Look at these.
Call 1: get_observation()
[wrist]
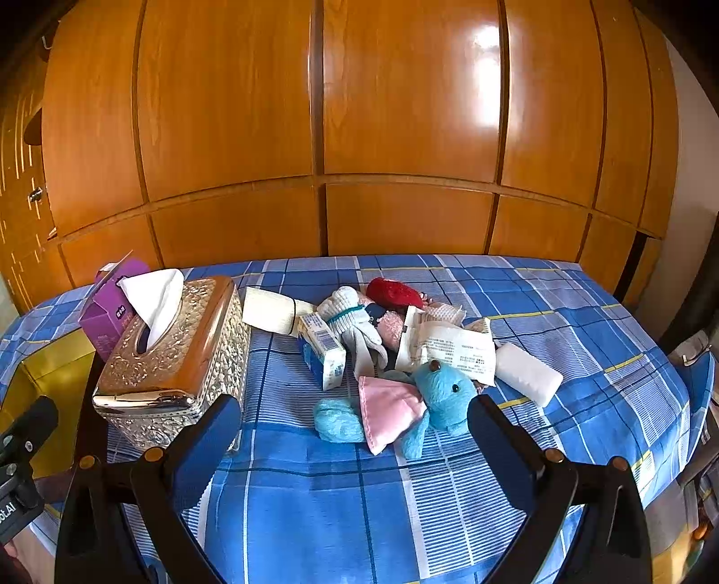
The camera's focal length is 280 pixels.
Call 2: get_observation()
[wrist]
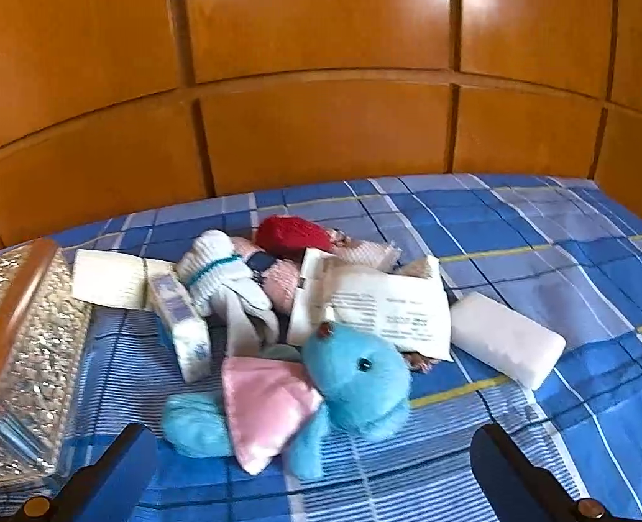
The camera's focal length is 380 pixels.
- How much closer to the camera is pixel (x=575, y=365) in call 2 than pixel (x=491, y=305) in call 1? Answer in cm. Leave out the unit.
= 16.7
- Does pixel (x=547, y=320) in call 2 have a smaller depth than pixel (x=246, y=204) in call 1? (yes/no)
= yes
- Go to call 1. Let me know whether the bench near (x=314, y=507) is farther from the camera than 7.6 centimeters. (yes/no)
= yes
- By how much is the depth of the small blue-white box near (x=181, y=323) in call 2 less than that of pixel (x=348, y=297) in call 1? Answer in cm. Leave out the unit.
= 8.1
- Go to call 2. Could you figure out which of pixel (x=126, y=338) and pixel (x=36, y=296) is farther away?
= pixel (x=126, y=338)
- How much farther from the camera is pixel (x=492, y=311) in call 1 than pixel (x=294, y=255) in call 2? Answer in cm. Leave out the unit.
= 8.8
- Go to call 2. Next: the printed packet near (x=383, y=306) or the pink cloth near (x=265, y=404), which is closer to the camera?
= pink cloth
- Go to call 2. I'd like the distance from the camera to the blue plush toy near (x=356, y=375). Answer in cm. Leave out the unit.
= 19.7
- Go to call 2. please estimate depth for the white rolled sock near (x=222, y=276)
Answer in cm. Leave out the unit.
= 28.2
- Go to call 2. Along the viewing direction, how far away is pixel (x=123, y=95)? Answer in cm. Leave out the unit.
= 43.4
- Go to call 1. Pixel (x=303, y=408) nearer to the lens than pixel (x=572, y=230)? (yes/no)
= yes
